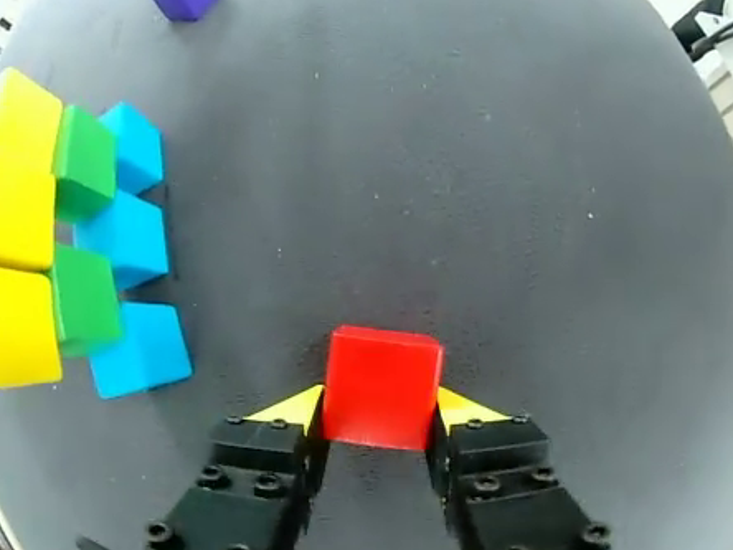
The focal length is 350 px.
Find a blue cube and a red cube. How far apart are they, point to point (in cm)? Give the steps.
Blue cube: pixel (149, 357), depth ≈ 9.9 cm
Red cube: pixel (383, 374), depth ≈ 8.9 cm
Offset across the image ≈ 8.1 cm
Depth offset = 9.9 - 8.9 = 1.0 cm
Distance = √(offset across the image² + depth offset²) = √(8.1² + 1.0²) = 8.2 cm
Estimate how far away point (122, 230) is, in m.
0.103
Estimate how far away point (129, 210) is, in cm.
10.8
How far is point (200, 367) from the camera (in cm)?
12.2
